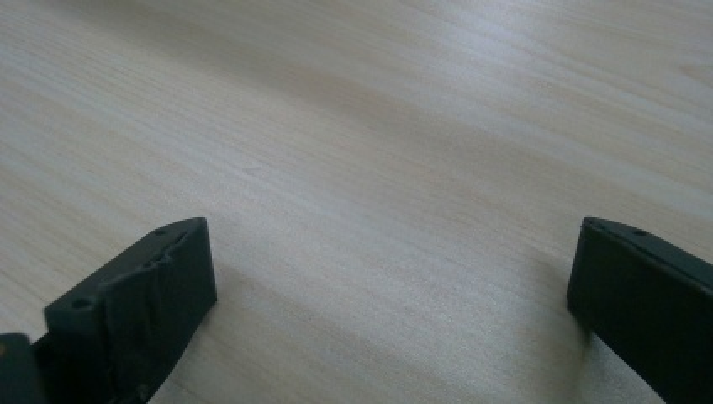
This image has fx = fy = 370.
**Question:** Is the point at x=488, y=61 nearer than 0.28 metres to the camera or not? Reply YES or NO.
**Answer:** YES

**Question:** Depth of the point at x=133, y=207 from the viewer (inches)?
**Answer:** 4.5 inches

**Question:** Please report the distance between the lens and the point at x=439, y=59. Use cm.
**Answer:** 14.0 centimetres

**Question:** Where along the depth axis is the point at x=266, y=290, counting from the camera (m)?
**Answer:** 0.103 metres

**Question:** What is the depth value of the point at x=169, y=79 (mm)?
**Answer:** 136 millimetres

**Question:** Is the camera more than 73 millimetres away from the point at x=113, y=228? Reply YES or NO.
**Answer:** YES

